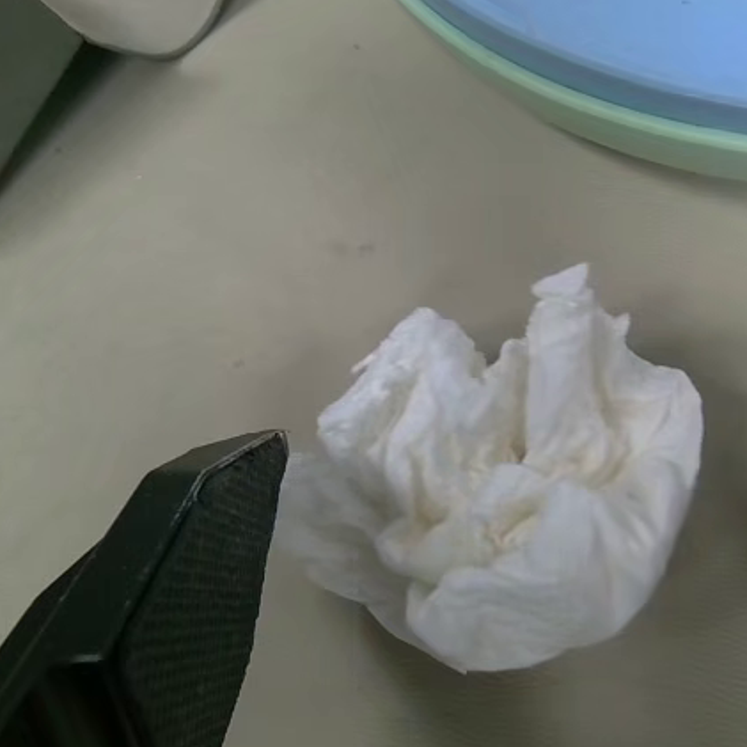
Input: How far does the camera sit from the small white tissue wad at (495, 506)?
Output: 0.08 m
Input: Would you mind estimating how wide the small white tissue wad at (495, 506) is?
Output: 0.05 m
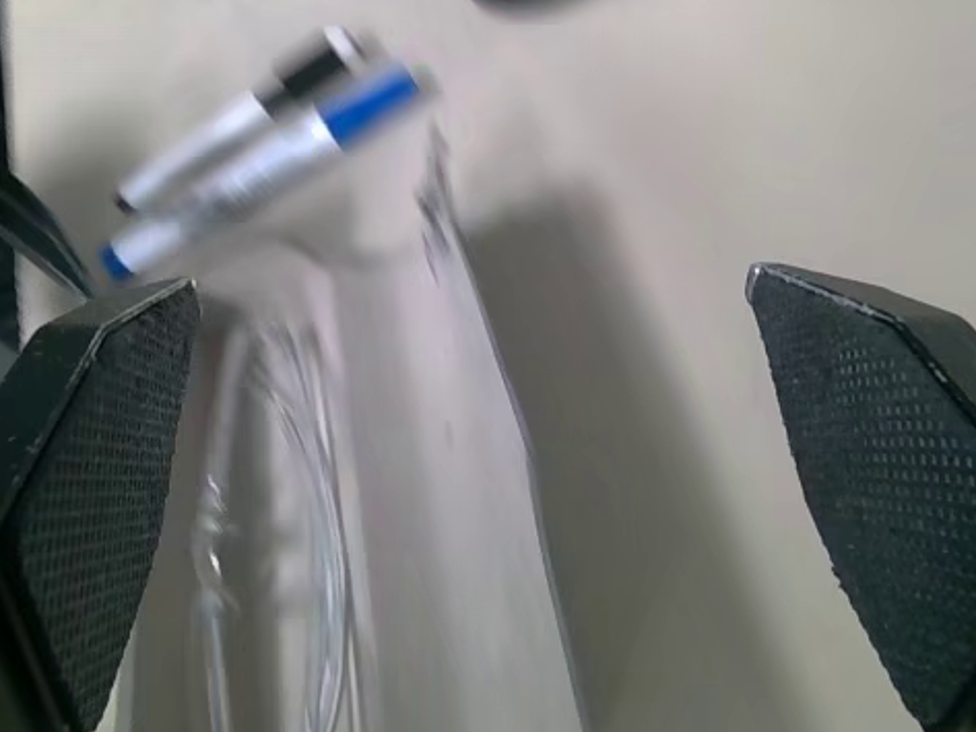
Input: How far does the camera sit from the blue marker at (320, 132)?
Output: 0.28 m
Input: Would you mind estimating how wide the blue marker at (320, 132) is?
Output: 0.02 m
